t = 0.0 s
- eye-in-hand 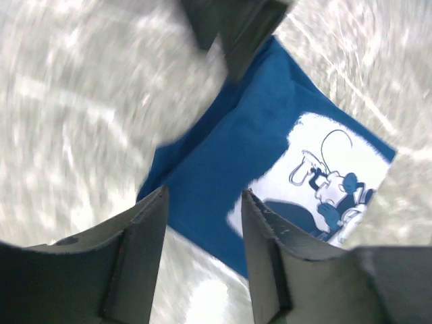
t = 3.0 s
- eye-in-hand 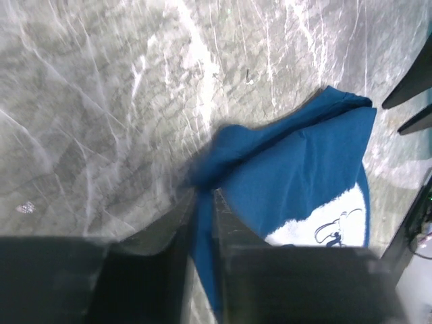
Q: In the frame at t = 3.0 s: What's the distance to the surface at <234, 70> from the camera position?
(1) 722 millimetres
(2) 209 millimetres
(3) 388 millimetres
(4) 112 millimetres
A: 2
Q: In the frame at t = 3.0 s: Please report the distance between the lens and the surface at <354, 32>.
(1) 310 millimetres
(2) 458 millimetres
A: 1
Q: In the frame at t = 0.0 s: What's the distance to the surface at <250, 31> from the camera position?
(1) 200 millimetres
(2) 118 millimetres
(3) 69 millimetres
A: 1
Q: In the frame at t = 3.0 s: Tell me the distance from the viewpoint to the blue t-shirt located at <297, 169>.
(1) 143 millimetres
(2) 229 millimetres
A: 2
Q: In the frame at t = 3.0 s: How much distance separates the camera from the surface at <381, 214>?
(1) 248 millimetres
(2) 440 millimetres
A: 2
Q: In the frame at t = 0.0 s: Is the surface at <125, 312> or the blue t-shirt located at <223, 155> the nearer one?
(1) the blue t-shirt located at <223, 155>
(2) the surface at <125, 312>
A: 2
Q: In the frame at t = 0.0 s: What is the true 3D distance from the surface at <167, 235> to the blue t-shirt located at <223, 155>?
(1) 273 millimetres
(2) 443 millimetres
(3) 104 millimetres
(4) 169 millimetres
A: 3
